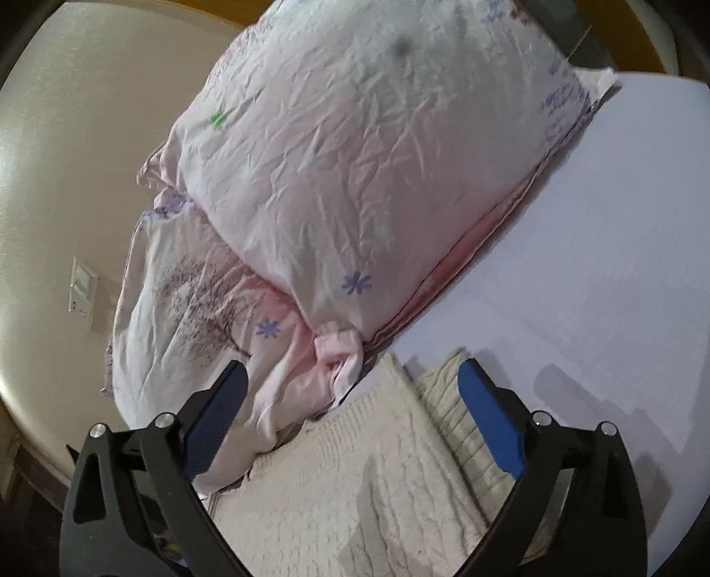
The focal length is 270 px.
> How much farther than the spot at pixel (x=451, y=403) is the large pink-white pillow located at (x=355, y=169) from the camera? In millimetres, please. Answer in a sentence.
The large pink-white pillow located at (x=355, y=169) is farther by 28 mm.
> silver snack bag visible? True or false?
False.
